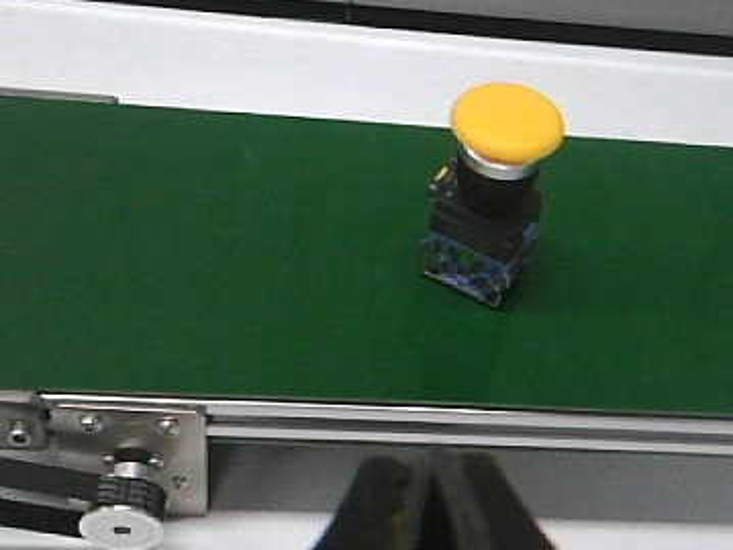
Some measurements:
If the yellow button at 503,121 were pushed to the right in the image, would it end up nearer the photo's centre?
no
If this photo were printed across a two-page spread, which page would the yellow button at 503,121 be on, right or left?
right
